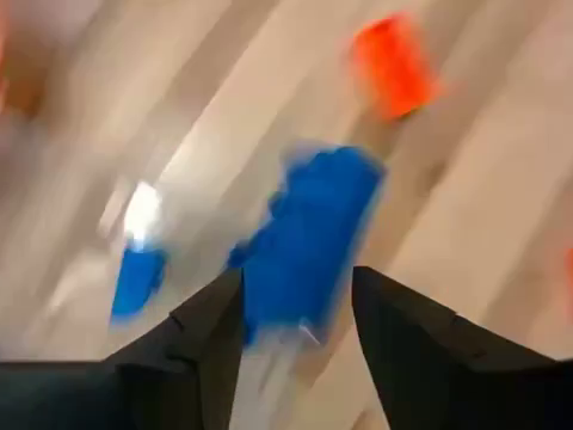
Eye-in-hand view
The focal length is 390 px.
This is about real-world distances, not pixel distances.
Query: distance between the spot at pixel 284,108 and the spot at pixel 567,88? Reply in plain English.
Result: Looks like 23.3 centimeters.
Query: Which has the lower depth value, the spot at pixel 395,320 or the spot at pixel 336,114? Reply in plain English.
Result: the spot at pixel 395,320
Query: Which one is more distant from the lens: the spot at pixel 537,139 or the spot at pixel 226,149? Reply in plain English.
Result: the spot at pixel 537,139
